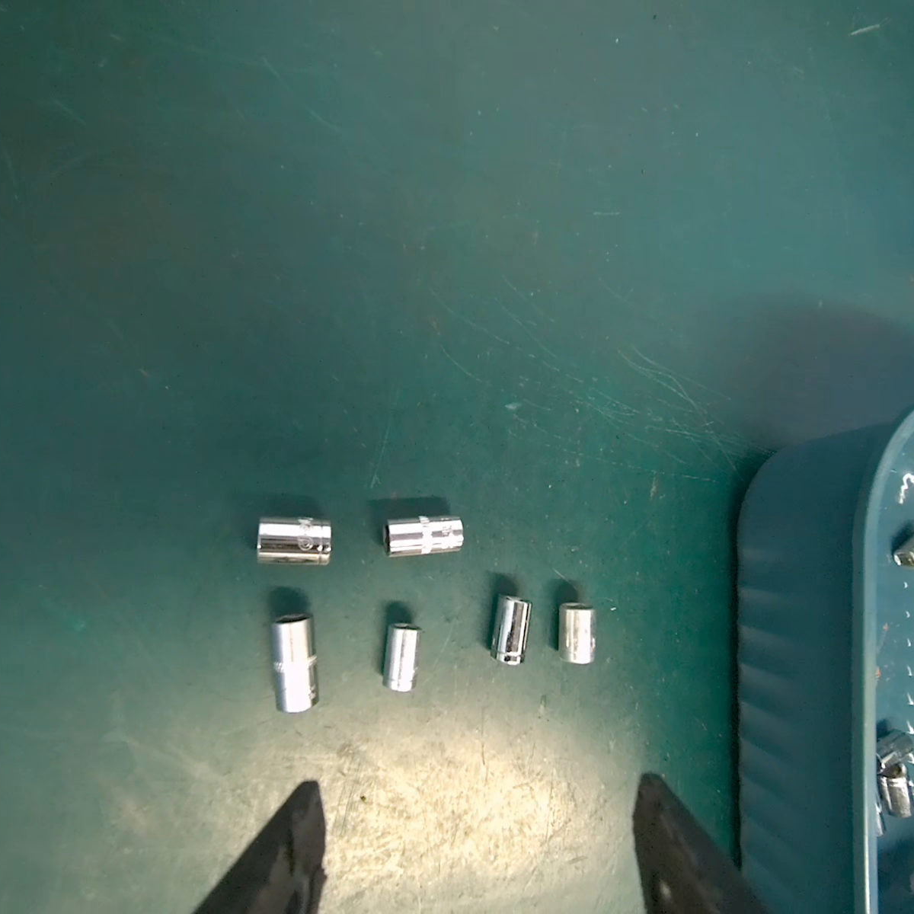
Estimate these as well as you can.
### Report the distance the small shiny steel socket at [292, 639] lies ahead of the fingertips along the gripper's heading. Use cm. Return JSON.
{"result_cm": 5.1}

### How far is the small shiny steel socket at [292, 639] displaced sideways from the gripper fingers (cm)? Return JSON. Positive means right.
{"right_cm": -5.6}

